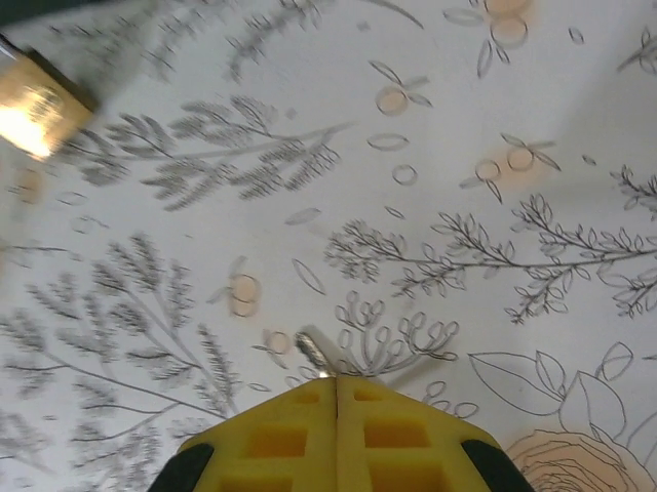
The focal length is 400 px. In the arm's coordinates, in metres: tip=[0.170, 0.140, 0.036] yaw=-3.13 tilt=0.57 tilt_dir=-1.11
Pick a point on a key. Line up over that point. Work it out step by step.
Key: pixel (310, 351)
Where the gripper would land: (359, 371)
Error right in the image ≈ -0.015 m
Error up in the image ≈ 0.005 m
Image right, in the arm's axes = (cos(yaw), sin(yaw)) = (cos(-3.13), sin(-3.13)) = (-1.000, -0.012)
Image up, in the arm's axes = (-sin(yaw), cos(yaw)) = (0.012, -1.000)
Move = error right · image right + error up · image up = -0.015 · (-1.000, -0.012) + 0.005 · (0.012, -1.000) = (0.015, -0.005) m
Target = tip + move = (0.170, 0.140) + (0.015, -0.005) = (0.185, 0.135) m
Distance to move = √(0.015² + (-0.005)²) = 0.016 m
Lined up before the move (within 0.02 m)? 0.016 < 0.02, so yes
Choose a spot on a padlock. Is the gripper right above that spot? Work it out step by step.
Padlock: pixel (31, 108)
Where the gripper would land: (359, 371)
Error right in the image ≈ -0.103 m
Error up in the image ≈ 0.084 m
Image right, in the arm's axes = (cos(yaw), sin(yaw)) = (cos(-3.13), sin(-3.13)) = (-1.000, -0.012)
Image up, in the arm's axes = (-sin(yaw), cos(yaw)) = (0.012, -1.000)
Move = error right · image right + error up · image up = -0.103 · (-1.000, -0.012) + 0.084 · (0.012, -1.000) = (0.104, -0.083) m
Target = tip + move = (0.170, 0.140) + (0.104, -0.083) = (0.274, 0.057) m
Distance to move = √(0.104² + (-0.083)²) = 0.133 m
Lined up (within 0.02 m)? 0.133 ≥ 0.02, so no
